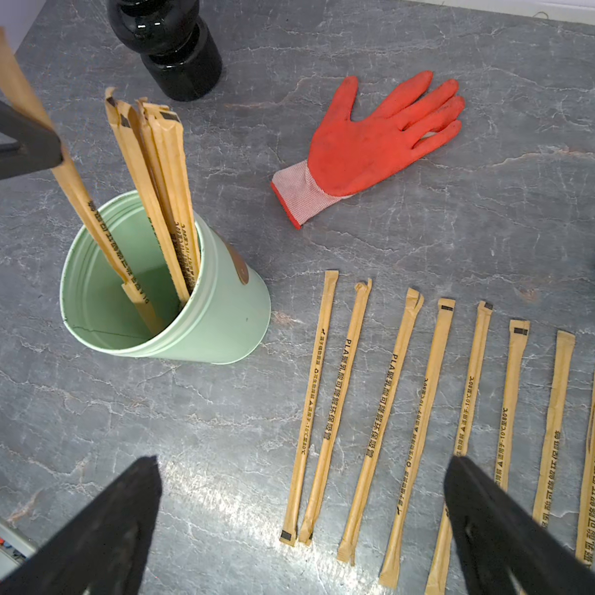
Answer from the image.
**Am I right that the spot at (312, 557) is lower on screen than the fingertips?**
Yes.

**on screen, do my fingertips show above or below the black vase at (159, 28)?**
In the 2D image, the fingertips are below the black vase at (159, 28).

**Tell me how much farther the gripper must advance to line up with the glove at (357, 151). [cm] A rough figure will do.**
About 33 cm.

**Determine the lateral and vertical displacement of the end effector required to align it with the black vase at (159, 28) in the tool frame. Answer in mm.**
Shift 149 mm left and 160 mm up.

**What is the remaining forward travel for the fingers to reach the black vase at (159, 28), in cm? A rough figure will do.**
Estimated 36 cm.

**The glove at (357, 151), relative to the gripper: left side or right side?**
Hmm, right.

